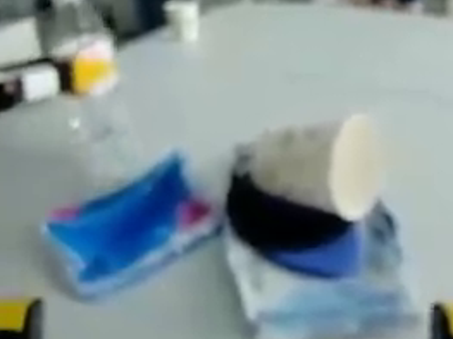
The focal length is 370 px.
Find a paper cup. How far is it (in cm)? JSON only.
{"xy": [322, 167], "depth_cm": 21.7}
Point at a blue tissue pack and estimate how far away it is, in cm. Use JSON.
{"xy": [116, 240], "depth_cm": 27.0}
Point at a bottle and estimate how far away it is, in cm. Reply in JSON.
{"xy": [81, 43], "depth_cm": 30.8}
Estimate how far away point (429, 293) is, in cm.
20.6
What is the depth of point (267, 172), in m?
0.263
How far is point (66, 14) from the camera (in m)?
0.299
